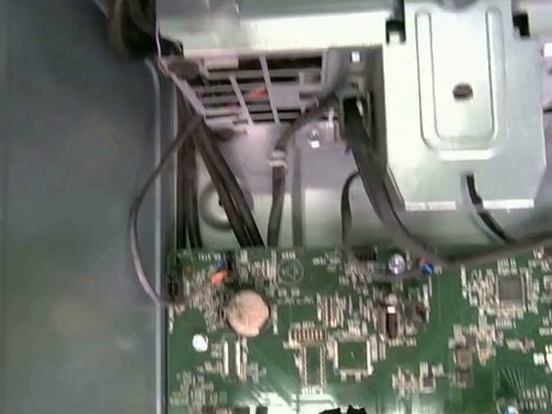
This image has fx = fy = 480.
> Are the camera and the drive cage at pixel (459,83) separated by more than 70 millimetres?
Yes.
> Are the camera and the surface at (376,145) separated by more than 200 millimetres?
No.
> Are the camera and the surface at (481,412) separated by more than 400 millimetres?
No.
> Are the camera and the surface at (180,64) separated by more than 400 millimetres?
No.
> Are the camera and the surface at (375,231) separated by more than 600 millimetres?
No.
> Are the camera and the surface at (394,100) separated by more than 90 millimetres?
Yes.
